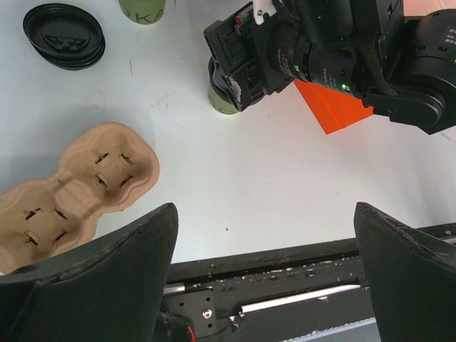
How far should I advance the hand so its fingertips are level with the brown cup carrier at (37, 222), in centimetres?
About 12.0 cm
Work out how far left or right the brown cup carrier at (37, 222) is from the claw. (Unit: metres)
Left: 0.299 m
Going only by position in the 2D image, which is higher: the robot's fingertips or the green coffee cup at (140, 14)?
The green coffee cup at (140, 14)
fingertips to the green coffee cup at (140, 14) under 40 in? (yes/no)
Yes
